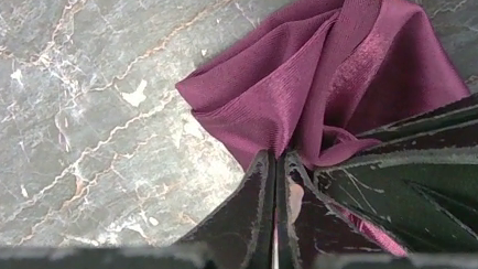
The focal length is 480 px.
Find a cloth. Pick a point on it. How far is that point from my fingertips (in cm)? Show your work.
Where the fingertips would meet: pixel (276, 161), depth ≈ 14.9 cm
Cloth: pixel (341, 67), depth ≈ 15.1 cm
Ahead = object depth − fingertip depth = 15.1 − 14.9 = 0.2 cm
Right of the fingertips ≈ 2.1 cm
Down from the fingertips ≈ -2.9 cm
Straight-line distance = √(ahead² + right² + down²) = √(0.2² + 2.1² + (-2.9)²) = 3.6 cm
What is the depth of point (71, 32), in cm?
17.4
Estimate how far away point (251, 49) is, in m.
0.161
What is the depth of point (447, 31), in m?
0.168
